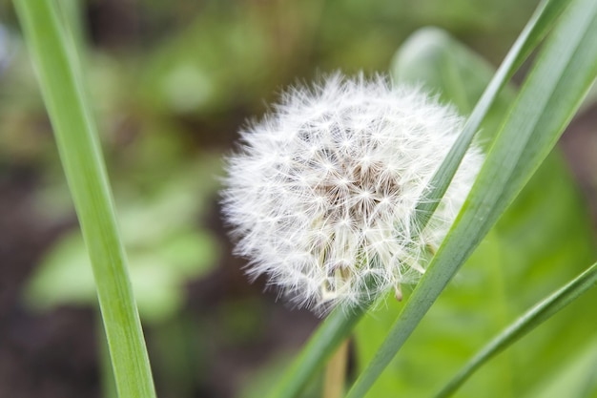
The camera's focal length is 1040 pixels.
Looking at the dandelion seed, how wide is it in m?
I'd estimate 0.043 metres.
